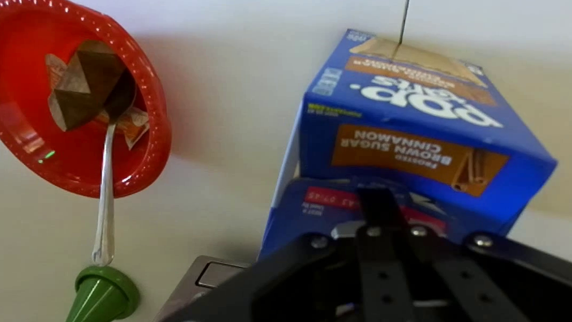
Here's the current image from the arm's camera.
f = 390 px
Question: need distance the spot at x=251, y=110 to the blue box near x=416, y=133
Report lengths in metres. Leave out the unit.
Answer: 0.179

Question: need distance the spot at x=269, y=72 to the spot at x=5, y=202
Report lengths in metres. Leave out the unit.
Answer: 0.324

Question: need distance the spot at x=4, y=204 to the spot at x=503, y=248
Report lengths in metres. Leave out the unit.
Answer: 0.468

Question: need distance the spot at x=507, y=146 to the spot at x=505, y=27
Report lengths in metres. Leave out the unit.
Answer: 0.135

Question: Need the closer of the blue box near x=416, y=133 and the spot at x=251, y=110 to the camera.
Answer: blue box near x=416, y=133

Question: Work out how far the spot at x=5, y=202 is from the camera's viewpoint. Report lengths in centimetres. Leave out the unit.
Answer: 41.6

